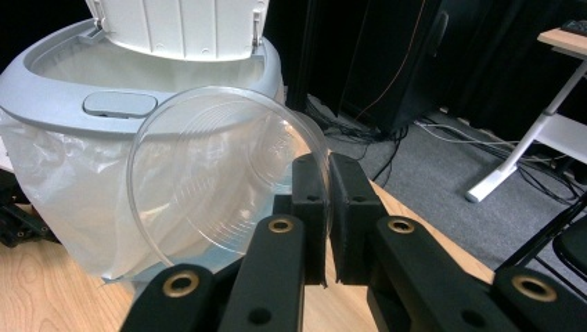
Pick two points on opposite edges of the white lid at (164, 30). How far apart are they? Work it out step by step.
Physical size ≈ 14.9 cm
Edge pixels: (105, 30), (262, 30)
Size in pixels = 262 − 105 = 157 px
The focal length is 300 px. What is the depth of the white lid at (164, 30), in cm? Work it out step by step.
Distance = focal length × physical size ÷ size in pixels = 300 × 14.9 ÷ 157 = 28.5 cm
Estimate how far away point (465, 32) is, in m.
1.563
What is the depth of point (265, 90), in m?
0.216
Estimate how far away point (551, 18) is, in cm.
148.1
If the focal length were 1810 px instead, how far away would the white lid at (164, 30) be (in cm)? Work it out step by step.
Distance = focal length × physical size ÷ size in pixels = 1810 × 14.9 ÷ 157 = 171.8 cm
